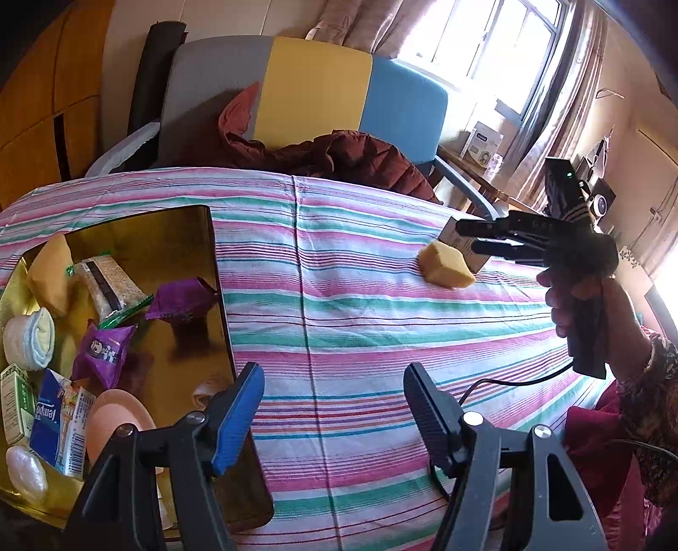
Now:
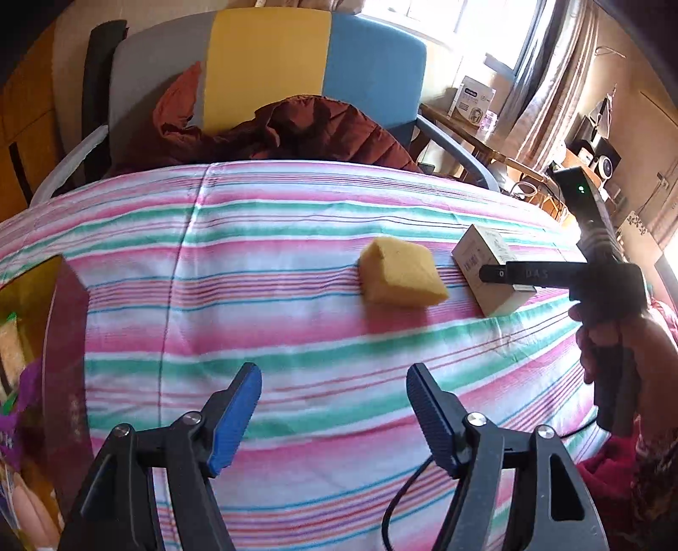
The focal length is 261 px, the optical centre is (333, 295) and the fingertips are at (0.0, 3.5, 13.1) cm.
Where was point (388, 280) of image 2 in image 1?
[444, 264]
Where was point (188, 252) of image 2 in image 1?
[302, 233]
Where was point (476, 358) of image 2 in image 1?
[492, 324]
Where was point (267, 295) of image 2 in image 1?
[369, 267]
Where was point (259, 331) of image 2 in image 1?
[369, 286]
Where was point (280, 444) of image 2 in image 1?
[394, 349]
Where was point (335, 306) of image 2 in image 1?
[410, 279]
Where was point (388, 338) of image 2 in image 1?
[441, 301]
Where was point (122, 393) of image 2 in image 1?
[265, 317]
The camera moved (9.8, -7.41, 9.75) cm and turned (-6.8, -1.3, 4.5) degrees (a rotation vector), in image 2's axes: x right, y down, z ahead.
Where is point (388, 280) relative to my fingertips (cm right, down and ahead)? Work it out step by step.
Same point in image 1: (444, 264)
Lens distortion: too large to triangulate
Depth by eye: about 20.1 cm
Right of the camera: about 4.4 cm
Down from the camera: about -1.3 cm
From the fingertips = (right, down, depth) - fingertips = (4.4, -1.3, 20.1) - (0.0, 3.5, 13.1) = (4.4, -4.8, 7.0) cm
Between the fingers? no
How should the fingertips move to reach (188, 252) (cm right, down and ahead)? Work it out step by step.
Same point in image 1: (302, 233)
Lens distortion: too large to triangulate
Depth by eye: about 21.7 cm
Right of the camera: about -13.6 cm
Down from the camera: about -4.1 cm
From the fingertips = (right, down, depth) - fingertips = (-13.6, -4.1, 21.7) - (0.0, 3.5, 13.1) = (-13.6, -7.6, 8.6) cm
Between the fingers? no
